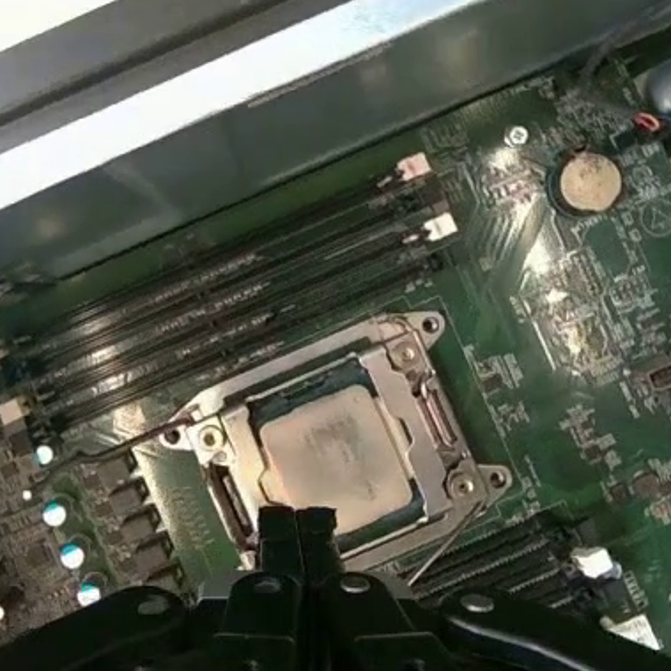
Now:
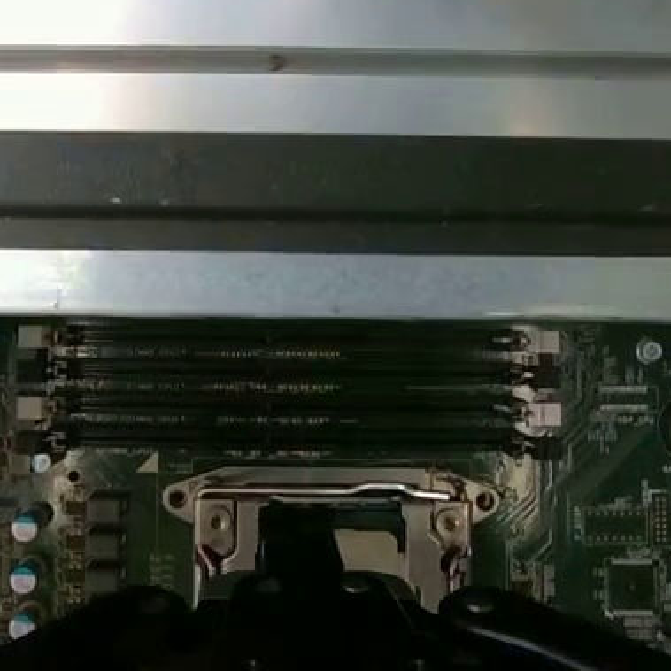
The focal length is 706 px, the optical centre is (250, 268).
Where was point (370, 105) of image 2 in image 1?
hidden
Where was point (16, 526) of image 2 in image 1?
[47, 515]
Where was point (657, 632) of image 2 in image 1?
[623, 370]
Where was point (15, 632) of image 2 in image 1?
[86, 602]
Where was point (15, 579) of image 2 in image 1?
[65, 559]
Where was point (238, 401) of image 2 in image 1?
[186, 332]
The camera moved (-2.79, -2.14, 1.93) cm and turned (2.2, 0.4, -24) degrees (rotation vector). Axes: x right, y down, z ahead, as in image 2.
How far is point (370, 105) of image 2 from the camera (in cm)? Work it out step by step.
In image 1: hidden, so can't triangulate
Estimated depth ≈ 24.8 cm
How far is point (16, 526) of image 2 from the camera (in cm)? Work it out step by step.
In image 1: (47, 515)
Lens distortion: small
With the camera's turn undone = (47, 515) rotated by (-2.2, -0.4, 24) degrees = (-50, 439)
Disparity in y = 439 - 526 = -87 px
Pixels from centre = 439 - 268 = 171 px
Depth = (focal length · move down - pixels from centre · move ahead) / disparity = (706 · (-2.14) - 171 · 1.93) / (-87) = (-1510.84 - 330.03) / (-87) = -1840.87 / (-87) = 21.2 cm
